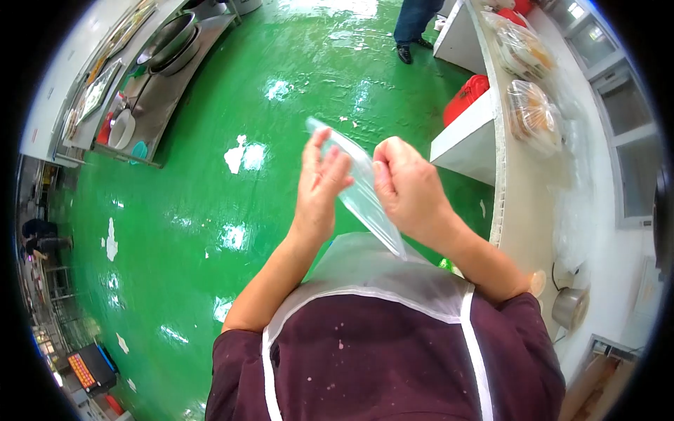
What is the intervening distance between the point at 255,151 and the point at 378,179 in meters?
1.396

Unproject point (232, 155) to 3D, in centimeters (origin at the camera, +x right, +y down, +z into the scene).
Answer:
(-79.1, -46.0, 135.8)

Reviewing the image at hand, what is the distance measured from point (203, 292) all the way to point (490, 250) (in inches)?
69.11

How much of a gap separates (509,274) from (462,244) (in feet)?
0.309

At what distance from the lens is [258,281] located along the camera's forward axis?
25.8 centimetres

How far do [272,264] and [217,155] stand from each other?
151.7 cm

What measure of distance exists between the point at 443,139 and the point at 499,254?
1.140 m

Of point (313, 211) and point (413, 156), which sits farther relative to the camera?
point (313, 211)

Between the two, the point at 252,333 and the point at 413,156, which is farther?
the point at 252,333

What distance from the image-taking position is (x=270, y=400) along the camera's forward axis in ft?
0.418

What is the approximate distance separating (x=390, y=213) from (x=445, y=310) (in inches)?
4.43

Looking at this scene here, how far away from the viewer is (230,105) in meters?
1.384

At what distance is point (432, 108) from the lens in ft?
4.999

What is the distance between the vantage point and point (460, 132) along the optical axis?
3.021 ft

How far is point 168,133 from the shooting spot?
127.2 cm

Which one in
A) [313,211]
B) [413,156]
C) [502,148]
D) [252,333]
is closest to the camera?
[413,156]

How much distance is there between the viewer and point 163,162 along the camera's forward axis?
1.345 metres

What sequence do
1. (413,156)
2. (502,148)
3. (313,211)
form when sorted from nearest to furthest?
(413,156), (313,211), (502,148)

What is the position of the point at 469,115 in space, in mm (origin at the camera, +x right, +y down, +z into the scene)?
(607, -500, 815)

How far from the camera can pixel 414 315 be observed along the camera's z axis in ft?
0.604

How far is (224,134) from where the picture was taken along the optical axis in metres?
1.361

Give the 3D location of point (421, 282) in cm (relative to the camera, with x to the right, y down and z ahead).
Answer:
(8.7, 6.9, 21.9)
